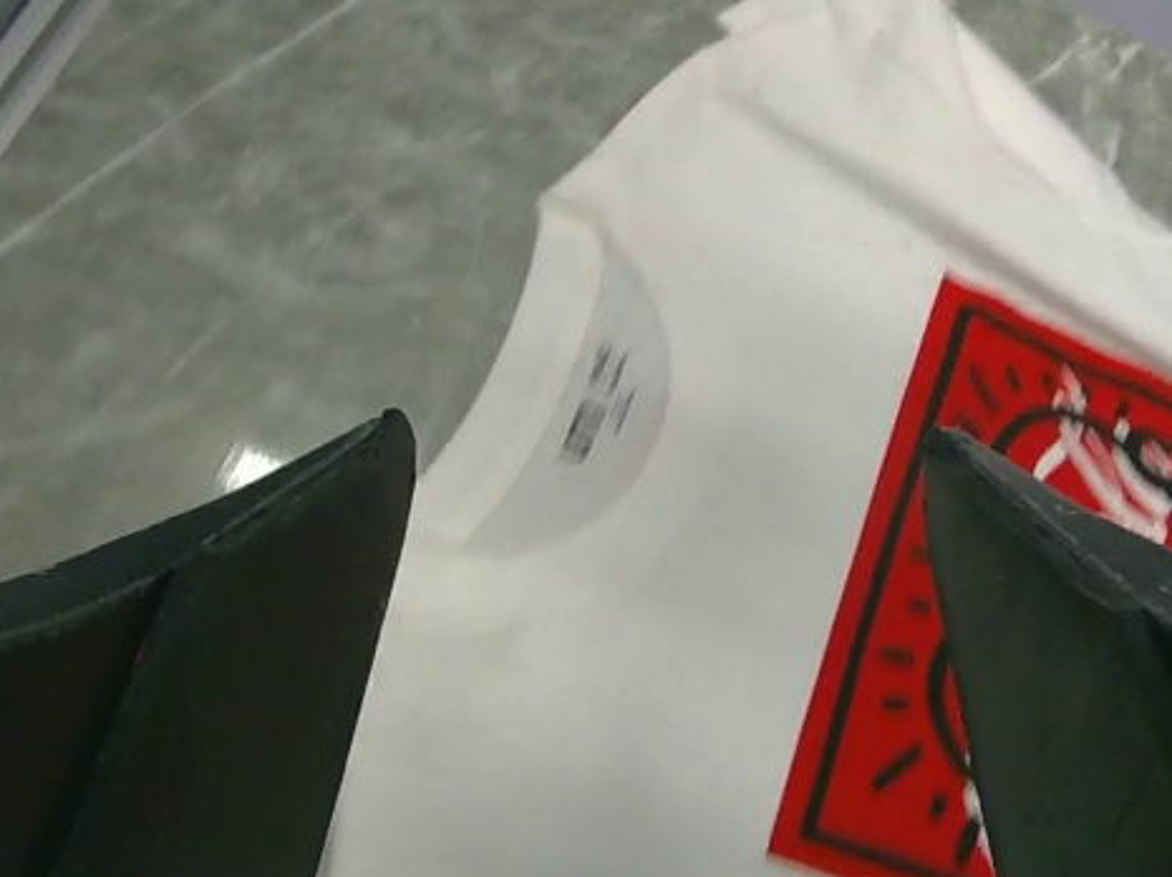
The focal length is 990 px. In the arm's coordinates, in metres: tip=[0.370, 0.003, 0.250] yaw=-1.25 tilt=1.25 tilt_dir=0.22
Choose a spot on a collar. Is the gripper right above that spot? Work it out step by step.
Collar: pixel (565, 409)
Where the gripper would land: (510, 587)
Gap right in the picture ~ 0.016 m
Gap up in the picture ~ 0.070 m
Picture right, in the arm's axes = (cos(yaw), sin(yaw)) = (cos(-1.25), sin(-1.25)) = (0.315, -0.949)
Picture up, in the arm's axes = (-sin(yaw), cos(yaw)) = (0.949, 0.315)
Move = gap right * picture right + gap up * picture up = 0.016 * (0.315, -0.949) + 0.070 * (0.949, 0.315) = (0.071, 0.007) m
Target = tip + move = (0.370, 0.003) + (0.071, 0.007) = (0.441, 0.010) m
Distance to move = sqrt(0.071**2 + 0.007**2) = 0.071 m
Lined up (within 0.02 m)? 0.071 >= 0.02, so no
